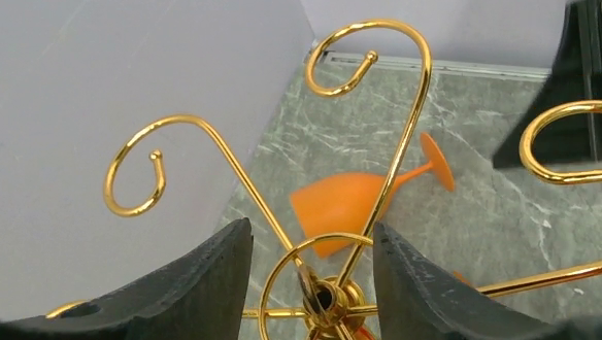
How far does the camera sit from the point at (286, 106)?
The point at (286, 106) sits about 67.0 cm away.
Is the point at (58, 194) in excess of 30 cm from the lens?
yes
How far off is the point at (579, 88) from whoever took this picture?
Approximately 26.0 cm.
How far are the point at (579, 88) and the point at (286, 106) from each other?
Estimated: 45.4 cm.
